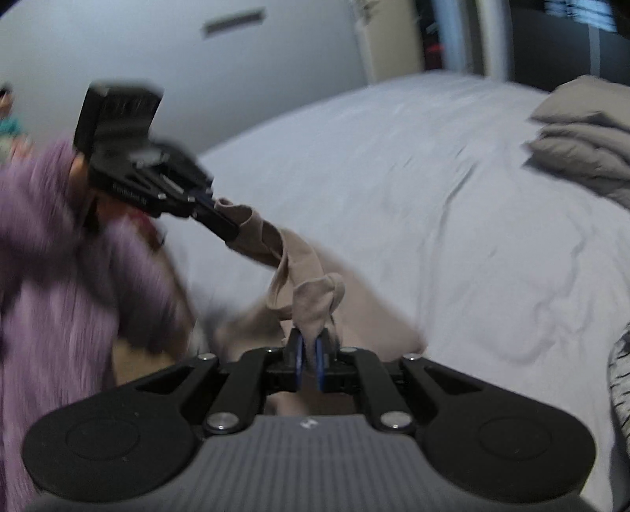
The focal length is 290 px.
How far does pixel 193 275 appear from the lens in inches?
18.69

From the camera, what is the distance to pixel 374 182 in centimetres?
54.5

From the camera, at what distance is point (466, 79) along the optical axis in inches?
45.92

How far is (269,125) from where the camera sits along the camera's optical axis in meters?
1.013

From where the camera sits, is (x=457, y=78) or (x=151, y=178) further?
(x=457, y=78)

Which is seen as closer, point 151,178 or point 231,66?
point 151,178

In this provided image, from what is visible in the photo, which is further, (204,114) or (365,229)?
(204,114)

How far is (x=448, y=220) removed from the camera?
1.388 ft

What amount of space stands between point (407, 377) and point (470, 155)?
63.9 cm

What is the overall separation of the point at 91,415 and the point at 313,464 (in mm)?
50

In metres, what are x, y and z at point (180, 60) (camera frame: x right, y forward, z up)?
(-0.759, 1.282, 1.195)

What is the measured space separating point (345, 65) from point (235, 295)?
7.116ft

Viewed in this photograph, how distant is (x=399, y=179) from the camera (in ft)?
1.755

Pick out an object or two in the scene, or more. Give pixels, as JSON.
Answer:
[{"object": "garment", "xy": [354, 307]}]

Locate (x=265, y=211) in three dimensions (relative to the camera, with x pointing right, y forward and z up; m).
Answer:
(-0.087, 0.559, 0.105)

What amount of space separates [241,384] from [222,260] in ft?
1.423

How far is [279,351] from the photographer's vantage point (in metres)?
0.101

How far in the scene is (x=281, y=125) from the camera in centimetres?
96.7
